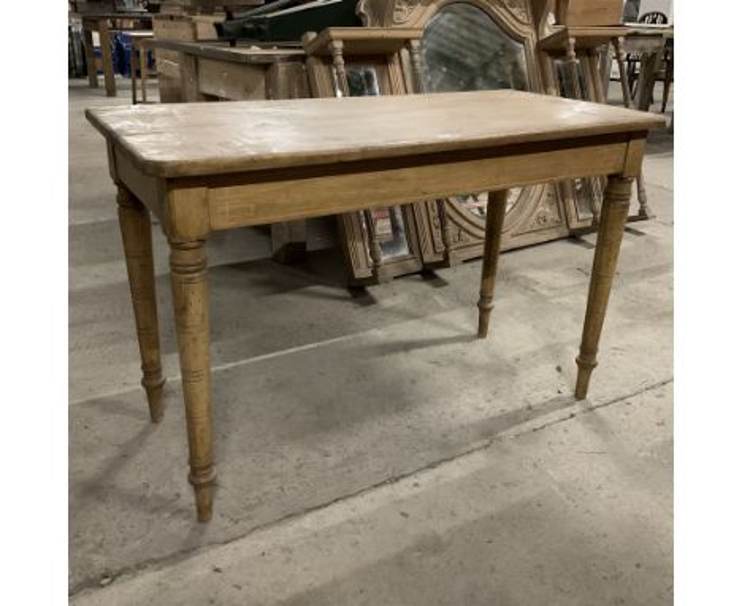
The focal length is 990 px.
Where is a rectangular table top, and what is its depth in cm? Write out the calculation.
Pixel: (348, 129)
Edges: (110, 138), (661, 119)
Size in the image = sqrt((661 - 110)^2 + (138 - 119)^2) = 551 px
Physical size ≈ 120.0 cm
Depth = focal length * physical size / size in the image = 990 * 120.0 / 551 = 215.6 cm
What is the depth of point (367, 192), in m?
2.05
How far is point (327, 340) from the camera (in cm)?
307.3
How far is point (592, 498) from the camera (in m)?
2.36
